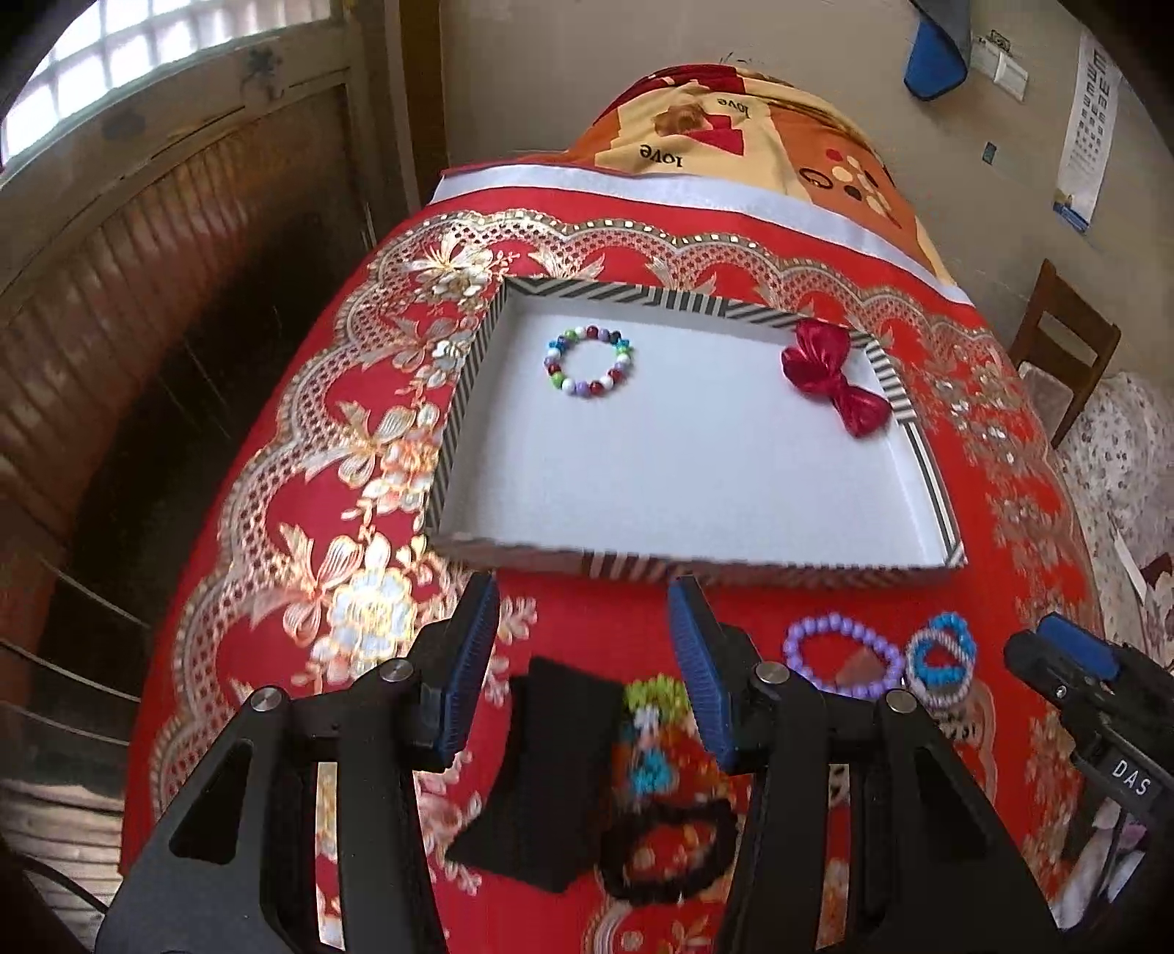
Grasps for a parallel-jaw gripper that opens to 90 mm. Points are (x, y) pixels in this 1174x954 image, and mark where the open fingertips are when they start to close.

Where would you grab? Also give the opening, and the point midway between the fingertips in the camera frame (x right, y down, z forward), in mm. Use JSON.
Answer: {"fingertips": [[536, 360], [638, 362]], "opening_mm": 76, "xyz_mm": [5, -88, 324]}

